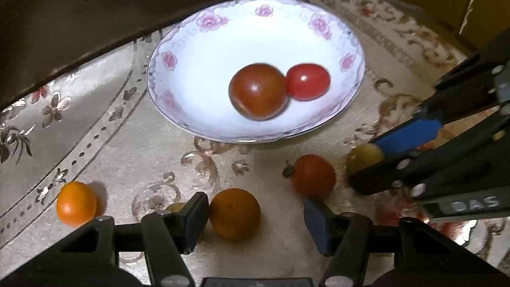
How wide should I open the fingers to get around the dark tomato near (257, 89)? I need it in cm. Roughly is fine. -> roughly 4 centimeters
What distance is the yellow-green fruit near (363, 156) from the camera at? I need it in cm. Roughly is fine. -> roughly 17 centimeters
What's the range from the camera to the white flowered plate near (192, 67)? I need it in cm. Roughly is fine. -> roughly 25 centimeters
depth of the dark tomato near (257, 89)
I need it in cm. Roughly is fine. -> roughly 19 centimeters
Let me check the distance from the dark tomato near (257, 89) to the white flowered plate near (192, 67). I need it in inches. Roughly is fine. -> roughly 4 inches
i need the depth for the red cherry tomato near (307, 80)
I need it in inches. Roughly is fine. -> roughly 8 inches
